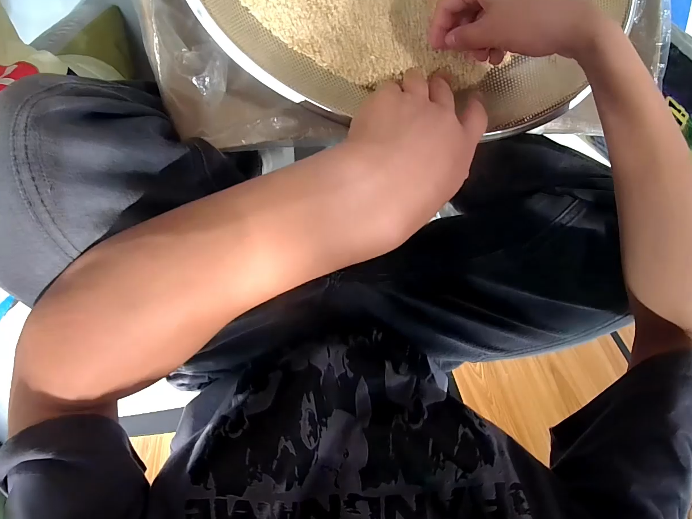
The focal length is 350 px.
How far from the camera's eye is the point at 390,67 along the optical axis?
270 mm

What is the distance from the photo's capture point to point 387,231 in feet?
0.577

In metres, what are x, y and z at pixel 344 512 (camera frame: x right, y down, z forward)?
(0.003, 0.143, 0.158)

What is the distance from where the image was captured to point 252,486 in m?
0.158

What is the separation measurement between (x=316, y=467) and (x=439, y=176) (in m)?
0.195

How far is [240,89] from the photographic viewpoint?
0.263 metres

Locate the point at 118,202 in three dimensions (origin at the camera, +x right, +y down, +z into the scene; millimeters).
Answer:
(-127, -32, 163)

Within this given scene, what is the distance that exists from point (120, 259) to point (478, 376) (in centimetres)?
95.1

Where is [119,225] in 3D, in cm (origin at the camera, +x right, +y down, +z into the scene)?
(-12.8, -1.9, 16.7)

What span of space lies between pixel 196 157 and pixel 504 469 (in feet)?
0.915

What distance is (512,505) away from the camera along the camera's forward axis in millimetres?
141

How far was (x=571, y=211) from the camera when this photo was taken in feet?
0.822

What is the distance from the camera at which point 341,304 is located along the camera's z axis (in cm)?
35.0

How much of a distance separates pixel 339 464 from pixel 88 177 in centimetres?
22.9

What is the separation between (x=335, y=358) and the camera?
24.8 cm

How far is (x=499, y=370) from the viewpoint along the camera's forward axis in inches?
34.72
